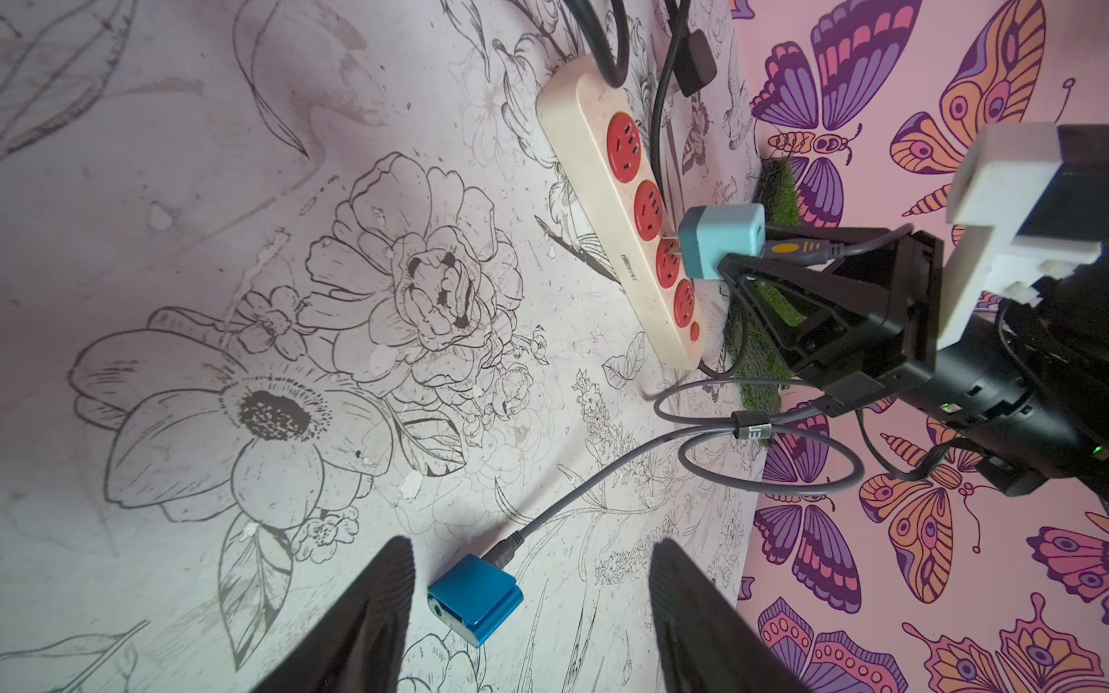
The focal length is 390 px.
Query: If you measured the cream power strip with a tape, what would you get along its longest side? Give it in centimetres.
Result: Around 24.5 cm
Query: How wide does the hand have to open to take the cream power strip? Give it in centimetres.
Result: Around 5.1 cm
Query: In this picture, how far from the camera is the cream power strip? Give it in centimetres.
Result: Around 21.3 cm
